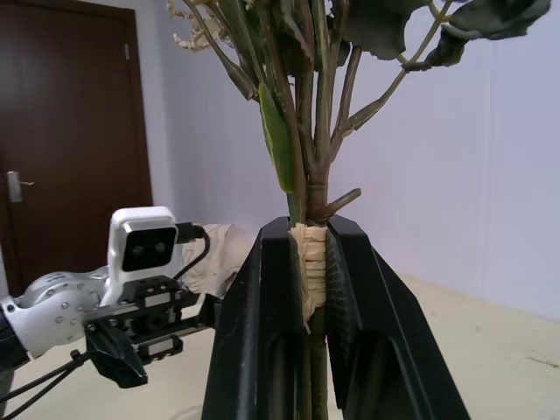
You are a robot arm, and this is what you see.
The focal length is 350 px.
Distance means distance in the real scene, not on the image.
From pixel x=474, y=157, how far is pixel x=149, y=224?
25.5 inches
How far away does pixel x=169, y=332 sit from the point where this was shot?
10.6 inches
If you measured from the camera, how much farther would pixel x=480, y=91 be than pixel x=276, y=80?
21.8 inches
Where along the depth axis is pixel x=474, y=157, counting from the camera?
26.5 inches
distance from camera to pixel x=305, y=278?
3.2 inches
